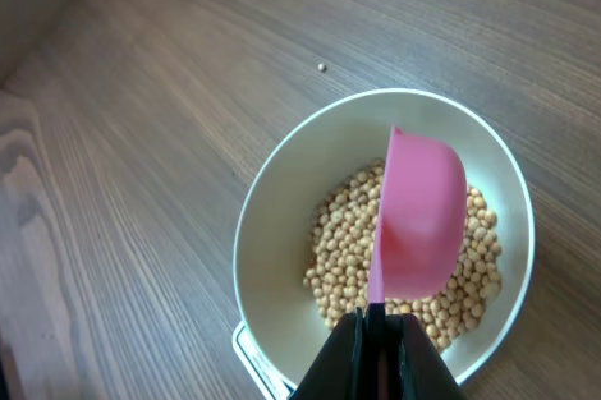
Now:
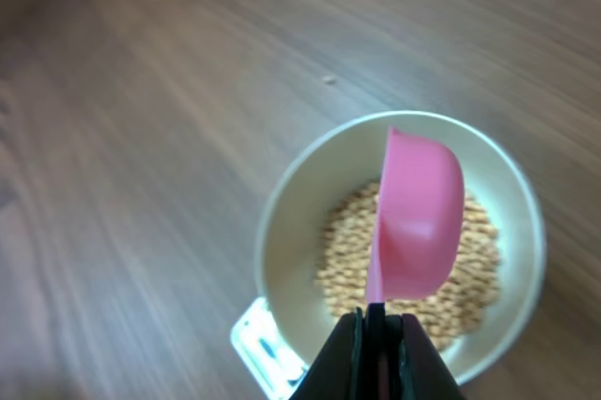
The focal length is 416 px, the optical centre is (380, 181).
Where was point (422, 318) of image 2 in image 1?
[418, 317]
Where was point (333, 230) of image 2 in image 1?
[321, 226]
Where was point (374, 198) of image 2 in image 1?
[362, 189]
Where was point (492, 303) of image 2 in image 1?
[491, 298]
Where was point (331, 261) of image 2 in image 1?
[320, 258]
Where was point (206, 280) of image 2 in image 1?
[210, 283]
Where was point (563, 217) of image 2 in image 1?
[576, 196]
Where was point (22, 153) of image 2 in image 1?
[44, 167]
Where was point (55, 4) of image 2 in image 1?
[68, 20]
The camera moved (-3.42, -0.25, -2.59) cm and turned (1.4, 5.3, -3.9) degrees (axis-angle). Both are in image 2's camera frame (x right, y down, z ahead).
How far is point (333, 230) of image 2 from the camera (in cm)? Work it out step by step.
In image 1: (321, 226)
Lens distortion: small
With the camera's turn undone = (321, 226) rotated by (-1.4, -5.3, 3.9) degrees = (278, 232)
Parallax in x = 278 − 333 = -55 px
Pixels from centre = 278 − 380 = -102 px
Depth = (focal length × move right − pixels from centre × move ahead) / parallax = (416 × (-3.42) − (-102) × (-2.59)) / (-55) = (-1422.72 − 264.18) / (-55) = -1686.9 / (-55) = 30.7 cm
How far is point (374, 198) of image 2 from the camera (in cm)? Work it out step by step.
In image 1: (362, 189)
Lens distortion: small
With the camera's turn undone = (362, 189) rotated by (-1.4, -5.3, 3.9) degrees = (322, 197)
Parallax in x = 322 − 374 = -52 px
Pixels from centre = 322 − 380 = -58 px
Depth = (focal length × move right − pixels from centre × move ahead) / parallax = (416 × (-3.42) − (-58) × (-2.59)) / (-52) = (-1422.72 − 150.22) / (-52) = -1572.94 / (-52) = 30.2 cm
